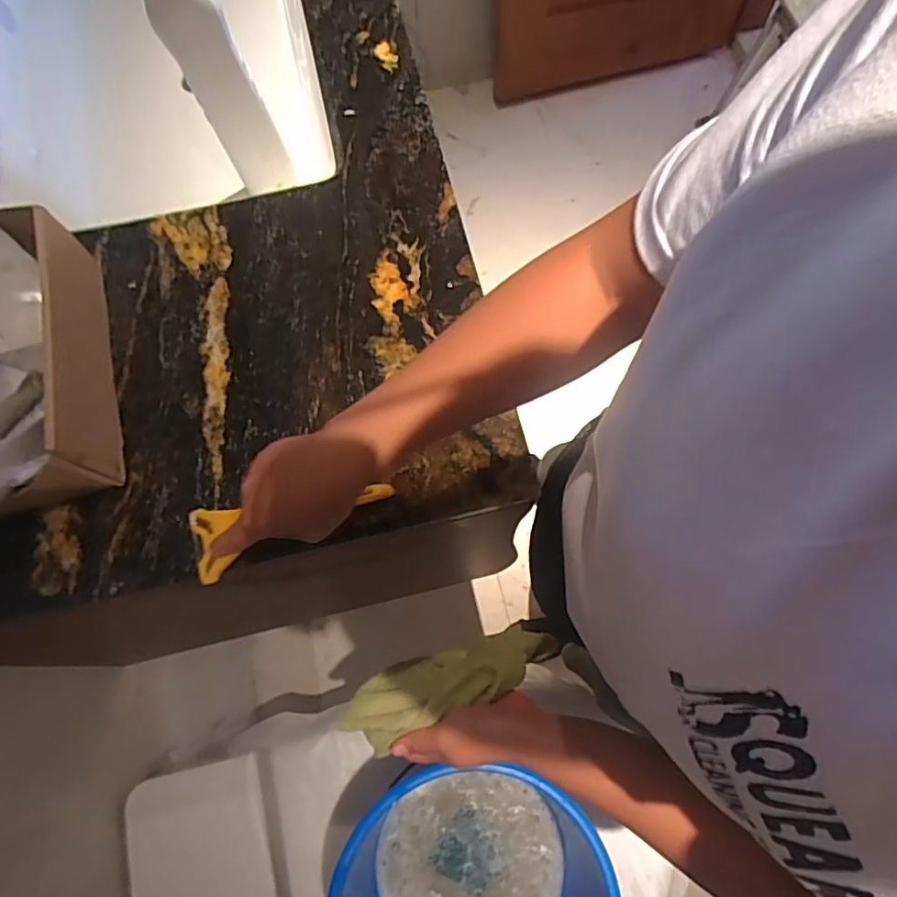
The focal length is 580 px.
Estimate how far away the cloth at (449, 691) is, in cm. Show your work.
Endpoints: (349, 730), (549, 631)
True size ≈ 19.4 cm
Size in the image = sqrt((549 - 349)^2 + (730 - 631)^2) = 223 px
Depth = focal length * true size / size in the image = 580 * 19.4 / 223 = 50.5 cm
